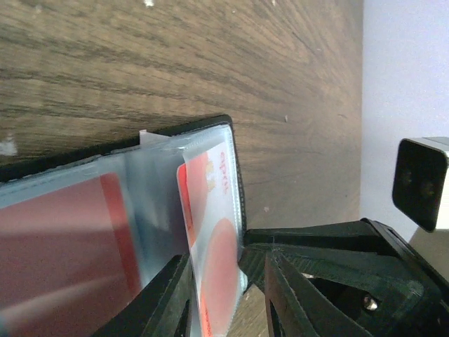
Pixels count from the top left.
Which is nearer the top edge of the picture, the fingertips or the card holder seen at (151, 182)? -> The card holder seen at (151, 182)
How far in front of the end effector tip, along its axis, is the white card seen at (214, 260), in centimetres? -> Roughly 2.1 centimetres
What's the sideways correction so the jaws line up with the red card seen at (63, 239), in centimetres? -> Left 4.7 centimetres
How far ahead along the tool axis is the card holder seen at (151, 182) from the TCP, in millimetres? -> Roughly 18 millimetres
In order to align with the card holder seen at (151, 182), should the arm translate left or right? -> Left
